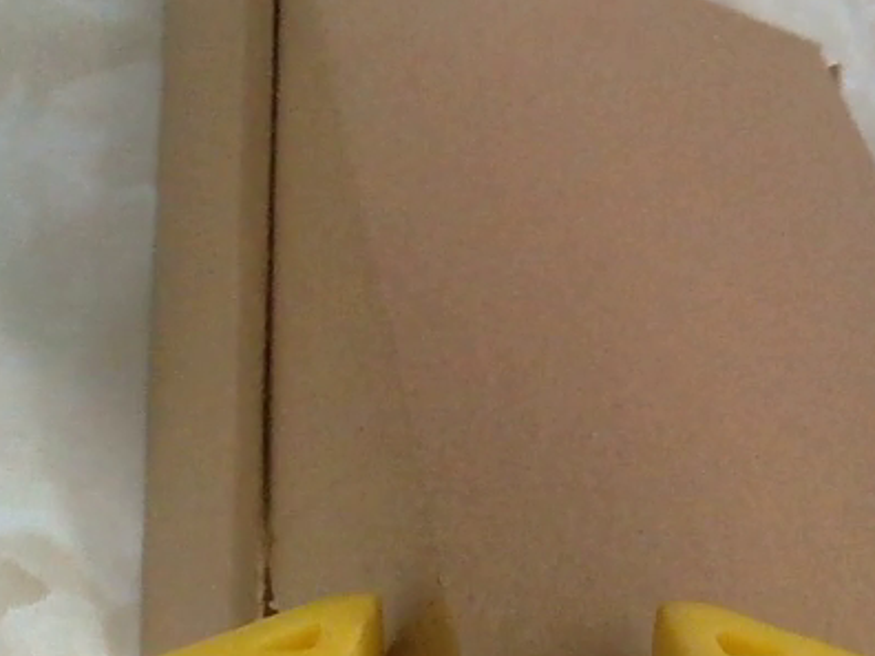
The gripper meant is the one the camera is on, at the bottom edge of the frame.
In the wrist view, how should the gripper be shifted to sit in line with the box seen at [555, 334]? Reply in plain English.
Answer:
Needs 0.005 meters right and 0.018 meters up to point at the box seen at [555, 334].
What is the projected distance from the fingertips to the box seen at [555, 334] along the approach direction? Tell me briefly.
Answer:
About 0.039 meters, forward only.
